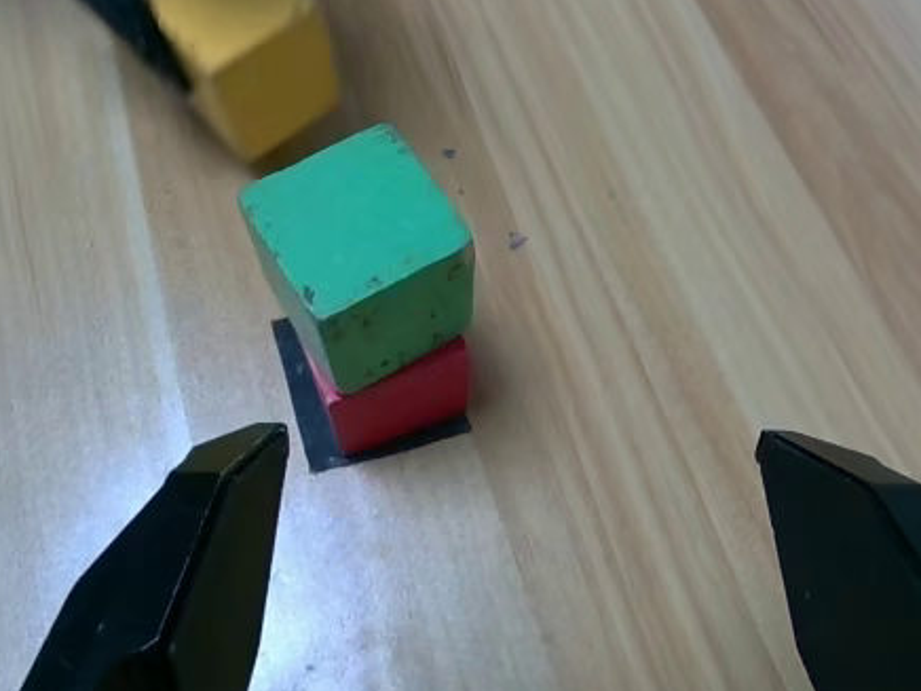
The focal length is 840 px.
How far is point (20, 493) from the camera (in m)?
0.242
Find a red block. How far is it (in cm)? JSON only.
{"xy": [425, 394], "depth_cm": 22.9}
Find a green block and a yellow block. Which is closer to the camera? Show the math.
Green block: pixel (364, 246), depth ≈ 18.1 cm
Yellow block: pixel (241, 24), depth ≈ 24.6 cm
Comparison: 18.1 < 24.6
Closer: green block
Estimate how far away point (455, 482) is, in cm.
24.4
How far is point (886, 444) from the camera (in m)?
0.249
